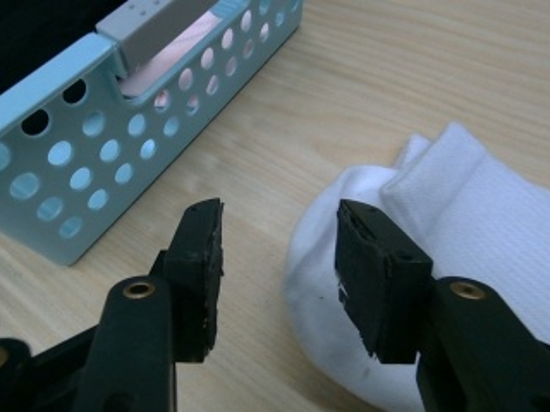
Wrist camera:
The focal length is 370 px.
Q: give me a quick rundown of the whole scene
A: Two gripper fingers reach in from the bottom, open above a light wood-grain surface. A white sock lies on the right, partly hidden behind the right finger. At the upper left is a light blue plastic basket with round holes and a gray piece on its rim.
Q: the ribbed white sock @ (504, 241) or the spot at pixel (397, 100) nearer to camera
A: ribbed white sock @ (504, 241)
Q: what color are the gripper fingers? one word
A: Black
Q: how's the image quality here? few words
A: Slightly soft and grainy, but usable
